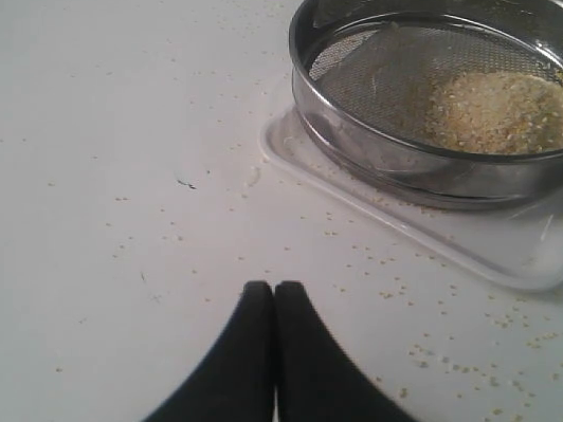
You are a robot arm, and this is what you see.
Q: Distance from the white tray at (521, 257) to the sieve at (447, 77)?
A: 6.0 in
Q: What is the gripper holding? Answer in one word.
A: Nothing
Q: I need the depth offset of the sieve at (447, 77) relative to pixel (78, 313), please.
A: 4.6 in
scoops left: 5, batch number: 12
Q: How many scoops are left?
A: 5 scoops
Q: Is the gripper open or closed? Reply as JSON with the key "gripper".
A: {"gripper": "closed"}
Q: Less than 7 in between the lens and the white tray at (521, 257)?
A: nope
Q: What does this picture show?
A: A round metal sieve with a heap of tan grains in it sits on a pale tray, with crumbs scattered over the white surface around it and a dark gripper at the bottom edge.
